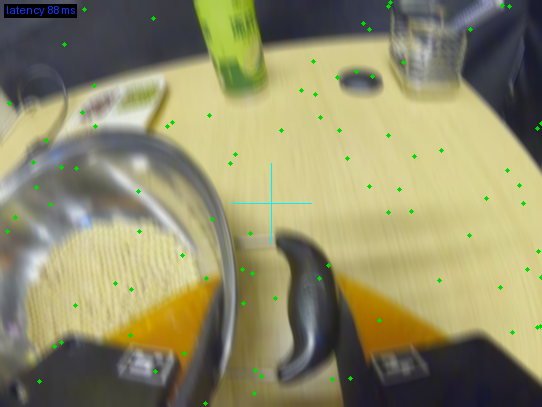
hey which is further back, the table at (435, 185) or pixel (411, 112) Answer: pixel (411, 112)
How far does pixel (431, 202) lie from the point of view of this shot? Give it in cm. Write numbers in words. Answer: twenty-one centimetres
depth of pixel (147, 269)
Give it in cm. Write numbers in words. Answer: twenty centimetres
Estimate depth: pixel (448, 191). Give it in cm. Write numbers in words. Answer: twenty-one centimetres
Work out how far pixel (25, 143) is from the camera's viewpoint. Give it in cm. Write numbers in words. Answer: thirty-seven centimetres
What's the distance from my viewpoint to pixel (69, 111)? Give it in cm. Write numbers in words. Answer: forty-one centimetres
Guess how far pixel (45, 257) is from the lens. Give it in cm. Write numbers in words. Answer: twenty-one centimetres
